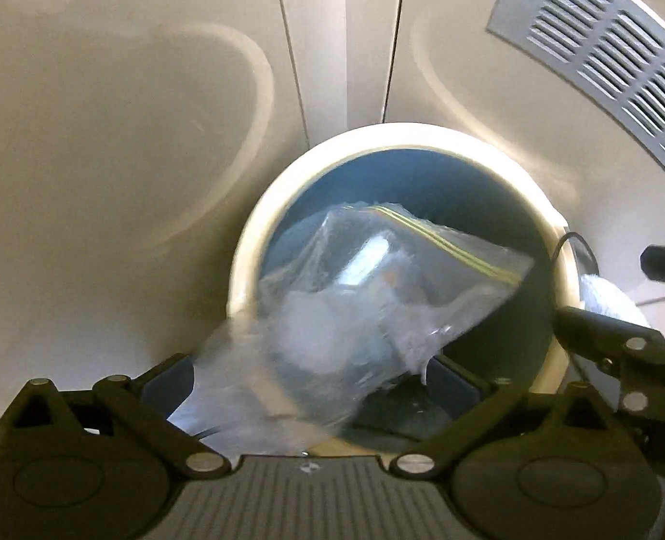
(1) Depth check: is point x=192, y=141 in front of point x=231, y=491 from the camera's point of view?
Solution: no
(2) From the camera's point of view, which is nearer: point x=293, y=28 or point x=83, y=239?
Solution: Point x=83, y=239 is in front.
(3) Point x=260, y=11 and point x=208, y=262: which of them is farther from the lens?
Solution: Point x=208, y=262 is further away.
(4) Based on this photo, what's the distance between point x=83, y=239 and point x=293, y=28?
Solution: Best guess: 7.6 inches.
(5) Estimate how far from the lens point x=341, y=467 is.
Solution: Approximately 2.3 inches.
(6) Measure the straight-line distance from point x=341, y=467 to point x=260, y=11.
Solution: About 8.7 inches, straight-line.
